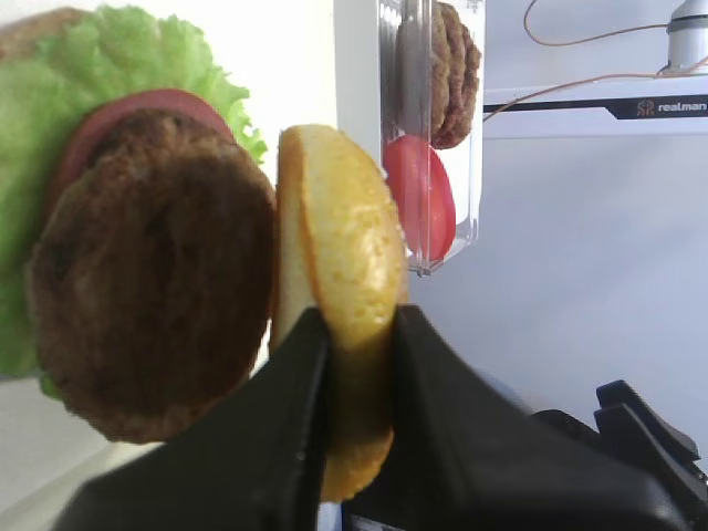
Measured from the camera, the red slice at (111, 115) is 131 mm away.
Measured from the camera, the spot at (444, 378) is 85 mm away.
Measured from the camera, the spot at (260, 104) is 240 mm away.
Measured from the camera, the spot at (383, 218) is 112 mm away.
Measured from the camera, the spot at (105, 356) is 120 mm away.
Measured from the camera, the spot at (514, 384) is 1581 mm away.
